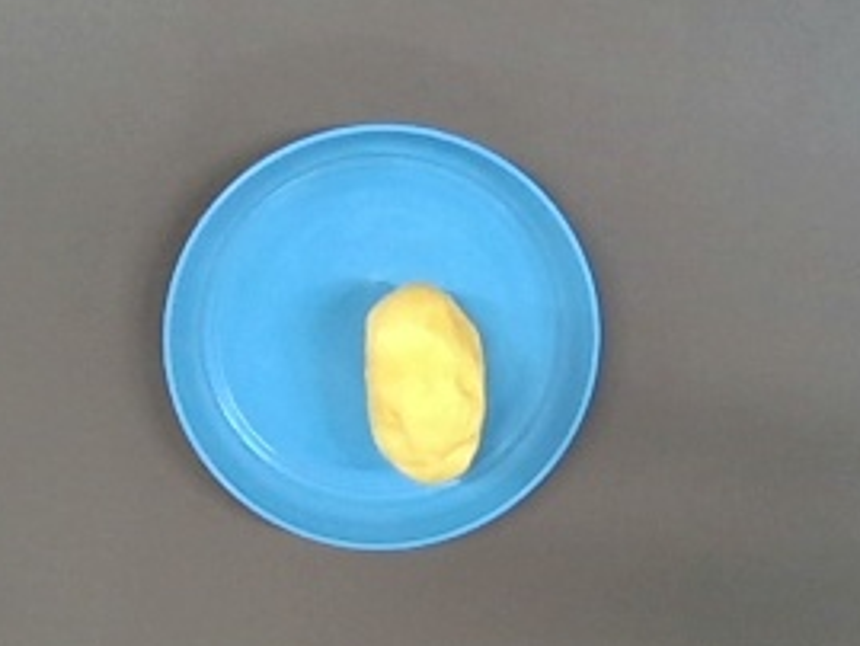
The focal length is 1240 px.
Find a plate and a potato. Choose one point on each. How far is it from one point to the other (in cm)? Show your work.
Plate: at (353, 212), depth ~ 56.3 cm
Potato: at (423, 356), depth ~ 52.8 cm
Gap in the image plane ~ 7.2 cm
Depth gap = 56.3 - 52.8 = 3.5 cm
Straight-line distance = sqrt(gap in the image plane**2 + depth gap**2) = sqrt(7.2**2 + 3.5**2) = 8.0 cm
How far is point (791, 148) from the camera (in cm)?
56.8
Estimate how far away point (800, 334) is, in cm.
58.5
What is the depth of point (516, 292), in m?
0.568
